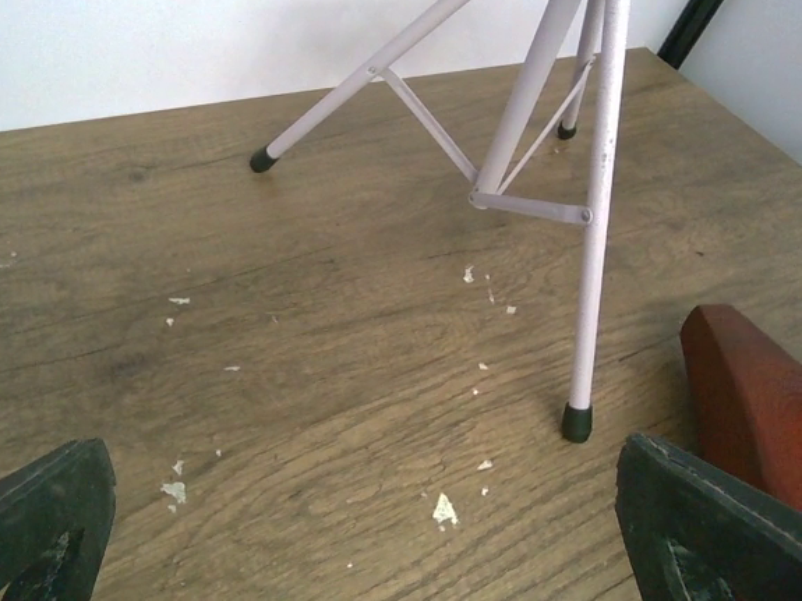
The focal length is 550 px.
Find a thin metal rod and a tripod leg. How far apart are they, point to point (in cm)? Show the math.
Thin metal rod: pixel (394, 81), depth ~ 42.5 cm
Tripod leg: pixel (576, 416), depth ~ 36.7 cm
Gap across the image ~ 27.3 cm
Depth gap = 42.5 - 36.7 = 5.8 cm
Distance = sqrt(gap across the image**2 + depth gap**2) = sqrt(27.3**2 + 5.8**2) = 27.9 cm
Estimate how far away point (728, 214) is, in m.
0.57
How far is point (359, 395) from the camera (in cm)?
38.0
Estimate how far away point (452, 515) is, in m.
0.34
